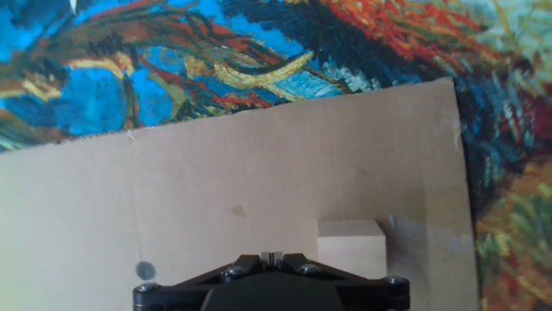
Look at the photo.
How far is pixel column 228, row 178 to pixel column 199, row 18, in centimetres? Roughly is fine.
Close to 17 cm.

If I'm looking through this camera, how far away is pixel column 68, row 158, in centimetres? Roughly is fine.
Looks like 43 cm.

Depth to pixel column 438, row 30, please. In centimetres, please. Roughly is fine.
The camera is 40 cm from pixel column 438, row 30.

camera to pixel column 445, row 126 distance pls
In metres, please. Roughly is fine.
I'd say 0.40 m.

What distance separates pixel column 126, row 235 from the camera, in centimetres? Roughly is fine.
About 43 cm.

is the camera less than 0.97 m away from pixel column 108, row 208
yes

